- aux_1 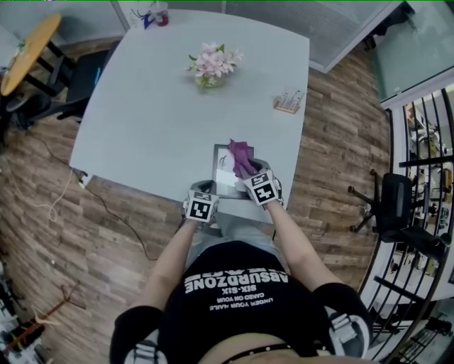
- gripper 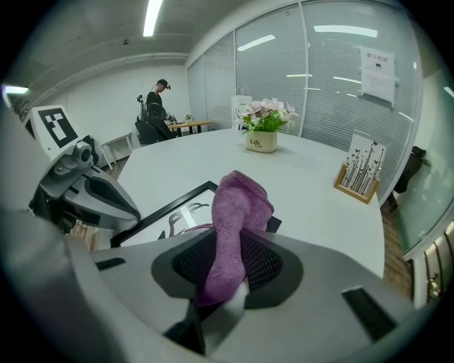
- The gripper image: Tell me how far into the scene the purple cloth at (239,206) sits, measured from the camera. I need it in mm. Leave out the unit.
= 118
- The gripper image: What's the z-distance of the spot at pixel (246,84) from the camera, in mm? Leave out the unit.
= 1347
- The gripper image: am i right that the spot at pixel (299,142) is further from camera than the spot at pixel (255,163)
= yes
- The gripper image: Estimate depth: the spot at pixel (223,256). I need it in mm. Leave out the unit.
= 94
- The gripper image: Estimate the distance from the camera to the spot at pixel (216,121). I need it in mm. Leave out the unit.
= 2358
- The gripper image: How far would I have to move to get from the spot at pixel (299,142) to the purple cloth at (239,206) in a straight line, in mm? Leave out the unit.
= 625
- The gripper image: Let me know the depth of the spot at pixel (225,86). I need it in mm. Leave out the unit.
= 1730
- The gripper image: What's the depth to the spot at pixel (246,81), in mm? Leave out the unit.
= 1321
